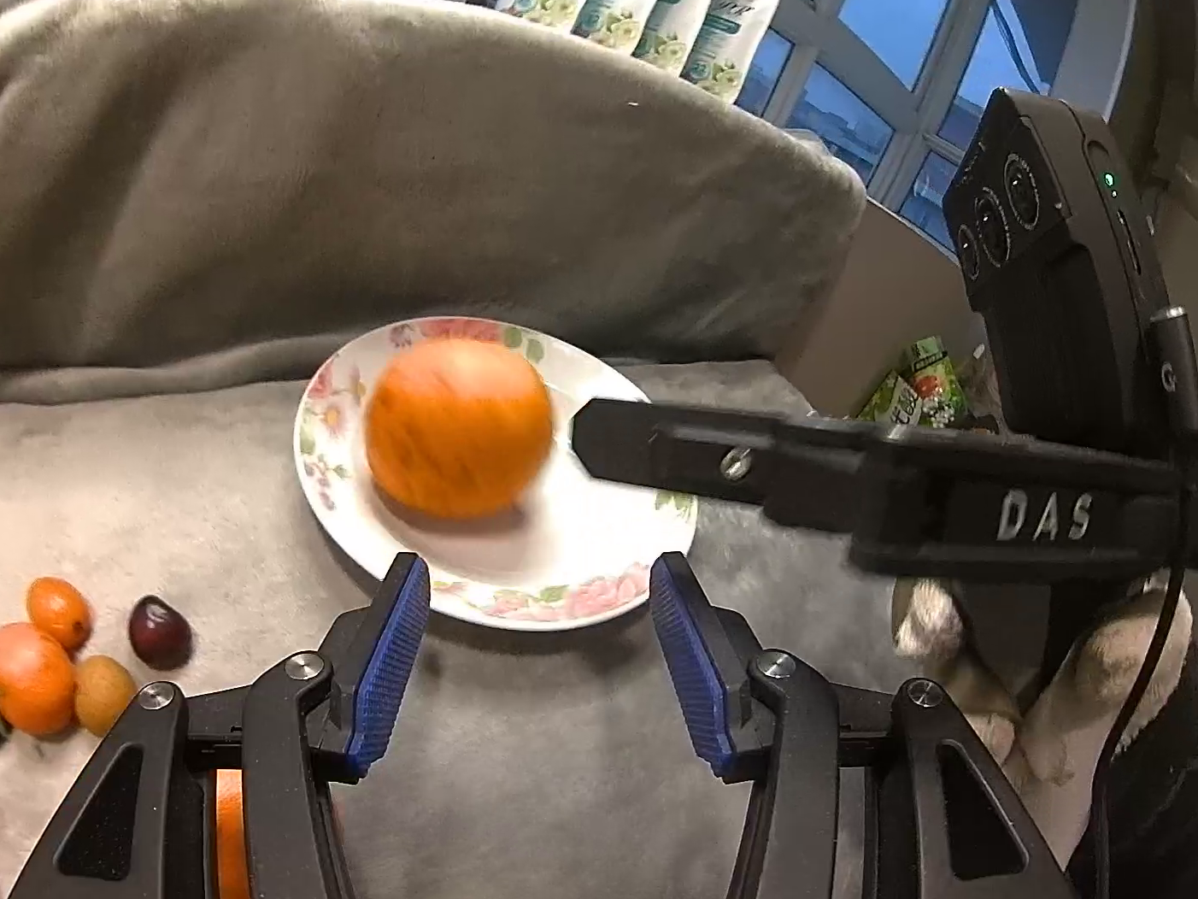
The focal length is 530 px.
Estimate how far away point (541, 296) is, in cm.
30.4
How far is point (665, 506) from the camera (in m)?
0.231
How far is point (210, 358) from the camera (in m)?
0.232
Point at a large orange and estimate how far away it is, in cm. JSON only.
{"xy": [457, 418], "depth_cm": 16.9}
